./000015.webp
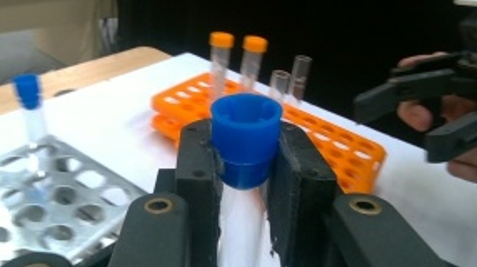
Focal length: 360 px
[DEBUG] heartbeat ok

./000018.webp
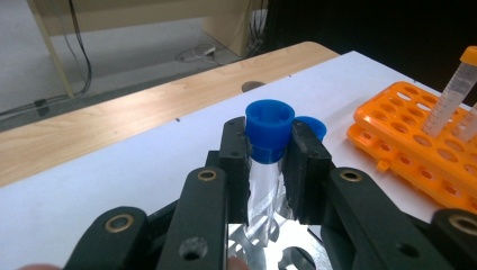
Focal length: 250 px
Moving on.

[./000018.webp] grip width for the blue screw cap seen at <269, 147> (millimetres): 17
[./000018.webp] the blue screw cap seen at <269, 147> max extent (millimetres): 27
